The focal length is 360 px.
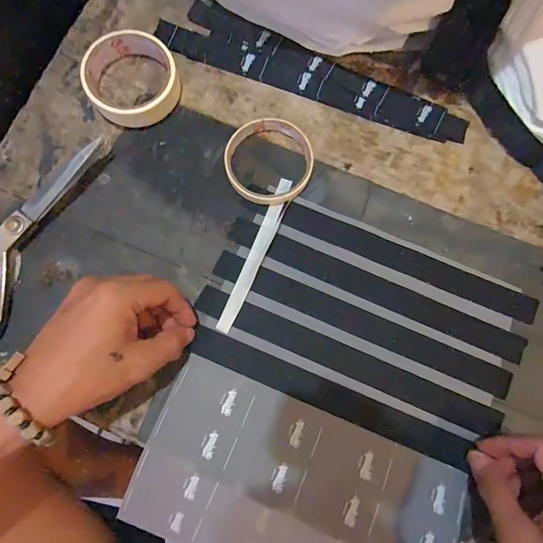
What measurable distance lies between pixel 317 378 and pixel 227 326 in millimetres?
91

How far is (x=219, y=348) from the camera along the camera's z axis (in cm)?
31.5

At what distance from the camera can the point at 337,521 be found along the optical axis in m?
0.28

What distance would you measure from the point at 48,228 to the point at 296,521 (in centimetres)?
33.3

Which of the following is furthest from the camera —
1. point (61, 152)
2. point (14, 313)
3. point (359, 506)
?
point (61, 152)

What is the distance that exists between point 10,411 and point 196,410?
13.4 cm

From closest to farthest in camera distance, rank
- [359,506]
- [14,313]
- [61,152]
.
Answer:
[359,506]
[14,313]
[61,152]

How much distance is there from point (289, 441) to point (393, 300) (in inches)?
6.35

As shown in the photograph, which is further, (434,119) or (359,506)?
(434,119)

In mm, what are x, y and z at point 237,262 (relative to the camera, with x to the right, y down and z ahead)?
(-32, -8, 337)

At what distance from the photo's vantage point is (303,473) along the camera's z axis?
290mm

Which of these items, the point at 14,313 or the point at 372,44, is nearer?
the point at 14,313

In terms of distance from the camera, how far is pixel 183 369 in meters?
0.31

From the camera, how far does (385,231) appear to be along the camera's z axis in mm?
350

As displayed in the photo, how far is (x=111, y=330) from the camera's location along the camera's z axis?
23.7 centimetres

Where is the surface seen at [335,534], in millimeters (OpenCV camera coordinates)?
(51, 209, 281)

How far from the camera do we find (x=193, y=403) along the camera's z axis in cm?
30.1

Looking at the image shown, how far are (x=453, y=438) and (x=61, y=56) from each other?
52.4cm

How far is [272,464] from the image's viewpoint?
291 millimetres

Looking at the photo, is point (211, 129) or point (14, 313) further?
point (211, 129)

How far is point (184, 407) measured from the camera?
0.30m

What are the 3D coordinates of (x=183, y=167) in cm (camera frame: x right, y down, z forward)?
(-8.7, -10.2, 35.7)

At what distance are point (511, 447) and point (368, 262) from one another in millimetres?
186
